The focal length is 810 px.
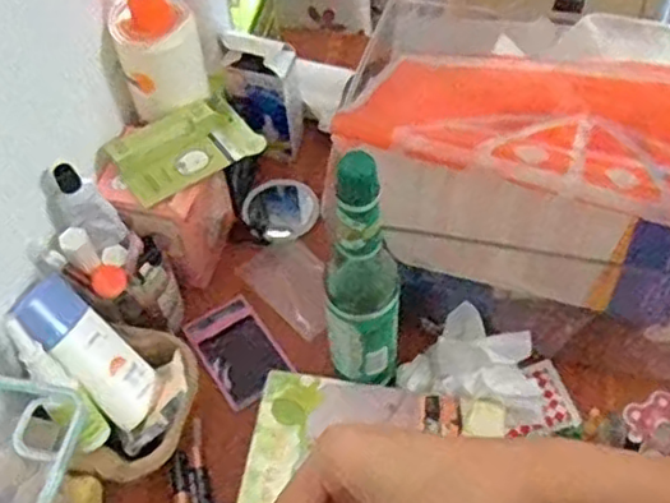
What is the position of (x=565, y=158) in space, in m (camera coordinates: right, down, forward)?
(0.133, -0.053, 0.467)

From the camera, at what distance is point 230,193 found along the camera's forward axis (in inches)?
25.64

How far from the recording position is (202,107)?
60.5 centimetres

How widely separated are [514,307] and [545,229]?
0.102 metres

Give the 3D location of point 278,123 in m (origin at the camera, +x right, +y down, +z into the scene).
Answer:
(-0.047, -0.108, 0.682)

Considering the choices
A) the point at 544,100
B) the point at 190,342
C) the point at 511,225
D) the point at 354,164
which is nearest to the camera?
the point at 354,164

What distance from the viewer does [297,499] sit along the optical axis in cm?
33.5

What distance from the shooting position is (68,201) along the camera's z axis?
528 millimetres

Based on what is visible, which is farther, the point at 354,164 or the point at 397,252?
the point at 397,252

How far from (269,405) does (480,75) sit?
27.5 centimetres

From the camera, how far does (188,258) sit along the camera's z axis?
0.608 m

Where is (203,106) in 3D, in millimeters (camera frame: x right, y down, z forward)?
(-98, -108, 604)

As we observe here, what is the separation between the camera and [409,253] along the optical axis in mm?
542

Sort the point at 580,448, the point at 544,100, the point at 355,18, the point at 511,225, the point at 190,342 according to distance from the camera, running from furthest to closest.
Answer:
the point at 355,18
the point at 190,342
the point at 544,100
the point at 511,225
the point at 580,448

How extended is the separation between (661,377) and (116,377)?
1.239 feet

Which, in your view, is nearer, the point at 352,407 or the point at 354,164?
the point at 354,164

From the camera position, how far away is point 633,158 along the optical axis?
473mm

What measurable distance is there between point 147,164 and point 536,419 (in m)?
0.329

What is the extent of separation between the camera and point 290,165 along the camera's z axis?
731mm

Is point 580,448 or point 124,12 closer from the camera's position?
point 580,448

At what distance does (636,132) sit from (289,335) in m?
0.288

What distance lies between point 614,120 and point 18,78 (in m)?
0.507

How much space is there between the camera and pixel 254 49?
0.642 metres
